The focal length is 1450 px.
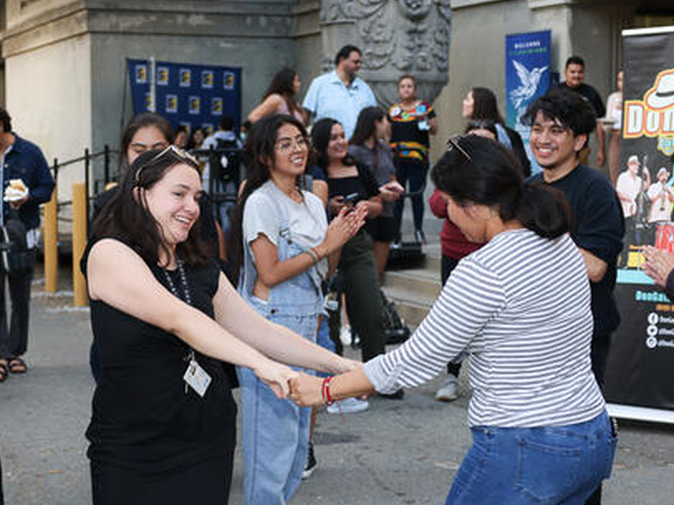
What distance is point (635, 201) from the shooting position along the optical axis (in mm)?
8621

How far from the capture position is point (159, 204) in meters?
4.39

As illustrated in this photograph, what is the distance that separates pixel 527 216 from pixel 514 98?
15.6 meters

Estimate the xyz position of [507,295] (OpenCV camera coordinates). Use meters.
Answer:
(0.45, 0.11, 3.88)

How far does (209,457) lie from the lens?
4298 mm

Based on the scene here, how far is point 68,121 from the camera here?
86.5ft

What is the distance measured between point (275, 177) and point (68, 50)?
67.3 feet

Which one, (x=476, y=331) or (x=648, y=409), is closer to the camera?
(x=476, y=331)

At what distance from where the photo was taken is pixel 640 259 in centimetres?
871

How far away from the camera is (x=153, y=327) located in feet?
14.0

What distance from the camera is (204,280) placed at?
4.55m

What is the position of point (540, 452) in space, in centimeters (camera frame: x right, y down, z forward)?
(54, 54, 391)

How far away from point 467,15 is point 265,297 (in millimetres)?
15019

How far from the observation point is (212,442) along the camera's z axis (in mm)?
4325

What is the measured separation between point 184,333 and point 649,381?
200 inches

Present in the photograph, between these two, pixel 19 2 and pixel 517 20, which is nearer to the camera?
pixel 517 20

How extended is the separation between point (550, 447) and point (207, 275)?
4.12 ft

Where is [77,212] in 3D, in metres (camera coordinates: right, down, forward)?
(-2.88, -0.44, 15.99)

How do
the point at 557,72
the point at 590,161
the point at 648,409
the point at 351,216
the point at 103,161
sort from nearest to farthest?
the point at 351,216 < the point at 648,409 < the point at 590,161 < the point at 557,72 < the point at 103,161

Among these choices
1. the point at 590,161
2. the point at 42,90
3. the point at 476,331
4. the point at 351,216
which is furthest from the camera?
the point at 42,90

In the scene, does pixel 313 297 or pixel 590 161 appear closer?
pixel 313 297

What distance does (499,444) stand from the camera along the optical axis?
394cm

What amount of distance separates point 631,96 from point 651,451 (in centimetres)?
206
